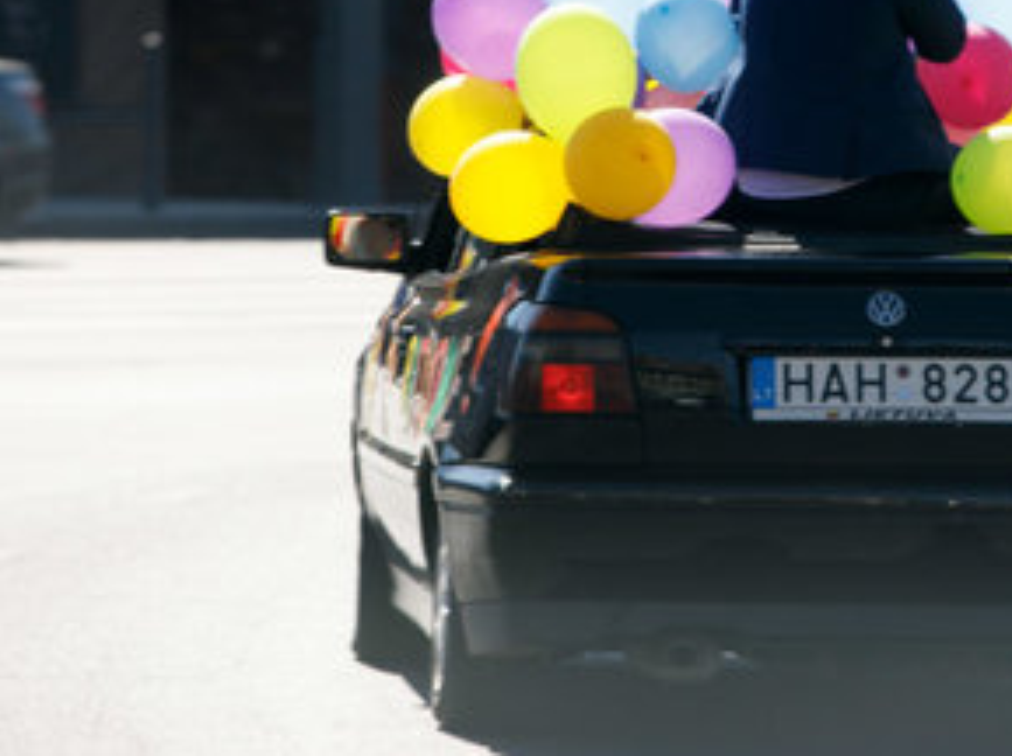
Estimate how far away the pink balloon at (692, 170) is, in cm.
1530.9
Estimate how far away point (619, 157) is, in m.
15.03
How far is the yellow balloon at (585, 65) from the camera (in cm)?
1616.2
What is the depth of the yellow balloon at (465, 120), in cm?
1729.5
